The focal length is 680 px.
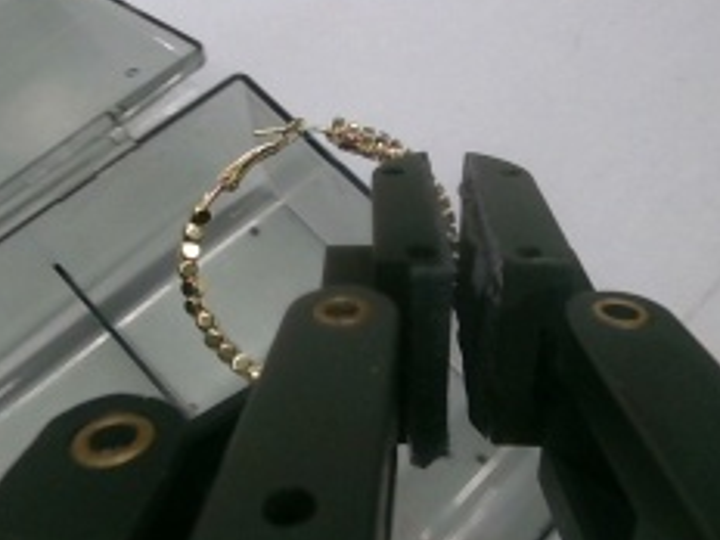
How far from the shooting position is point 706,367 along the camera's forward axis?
67 millimetres

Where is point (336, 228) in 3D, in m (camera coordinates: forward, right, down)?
(0.194, -0.006, -0.012)

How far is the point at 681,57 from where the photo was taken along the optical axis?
22.9 centimetres

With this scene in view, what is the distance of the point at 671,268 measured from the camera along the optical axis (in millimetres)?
195

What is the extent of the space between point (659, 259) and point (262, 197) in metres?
0.12

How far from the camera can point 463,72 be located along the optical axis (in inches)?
8.77

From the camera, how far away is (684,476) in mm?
54

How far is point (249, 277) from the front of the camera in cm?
18.8

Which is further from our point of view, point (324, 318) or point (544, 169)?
point (544, 169)

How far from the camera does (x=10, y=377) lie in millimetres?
175

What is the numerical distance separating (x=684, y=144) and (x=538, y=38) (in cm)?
6.1

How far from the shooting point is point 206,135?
17.3cm

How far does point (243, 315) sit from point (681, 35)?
0.18 metres

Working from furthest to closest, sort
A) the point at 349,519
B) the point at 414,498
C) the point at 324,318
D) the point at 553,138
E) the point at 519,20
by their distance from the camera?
the point at 519,20 > the point at 553,138 > the point at 414,498 > the point at 324,318 > the point at 349,519

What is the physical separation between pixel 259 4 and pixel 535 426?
192 mm

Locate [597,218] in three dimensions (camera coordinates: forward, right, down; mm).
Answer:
(201, 72, -16)

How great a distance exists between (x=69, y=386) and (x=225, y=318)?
1.65 inches

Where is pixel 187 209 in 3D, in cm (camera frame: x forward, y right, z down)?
(19.5, -4.9, -1.7)

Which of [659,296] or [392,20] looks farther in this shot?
[392,20]

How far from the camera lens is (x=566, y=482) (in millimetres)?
79

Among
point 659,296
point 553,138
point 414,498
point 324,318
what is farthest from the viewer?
point 553,138

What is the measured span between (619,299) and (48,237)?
13.3 cm

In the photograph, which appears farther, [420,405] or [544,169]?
[544,169]
